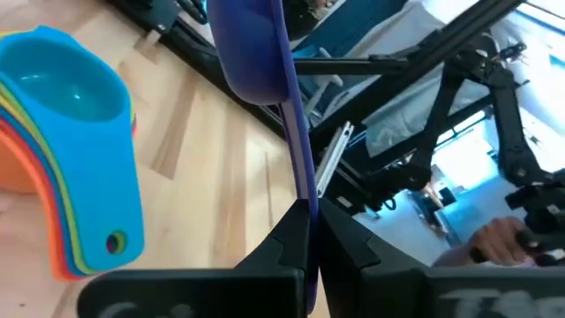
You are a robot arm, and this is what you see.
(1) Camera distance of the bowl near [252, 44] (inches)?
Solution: The camera is 3.1 inches from the bowl near [252, 44].
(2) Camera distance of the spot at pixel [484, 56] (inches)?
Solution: The camera is 23.7 inches from the spot at pixel [484, 56].
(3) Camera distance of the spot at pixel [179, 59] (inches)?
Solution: The camera is 14.8 inches from the spot at pixel [179, 59].
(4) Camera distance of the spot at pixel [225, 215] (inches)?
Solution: The camera is 11.2 inches from the spot at pixel [225, 215].
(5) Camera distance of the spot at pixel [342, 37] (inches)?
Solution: The camera is 126.2 inches from the spot at pixel [342, 37].
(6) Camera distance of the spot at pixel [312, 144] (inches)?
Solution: The camera is 20.8 inches from the spot at pixel [312, 144].
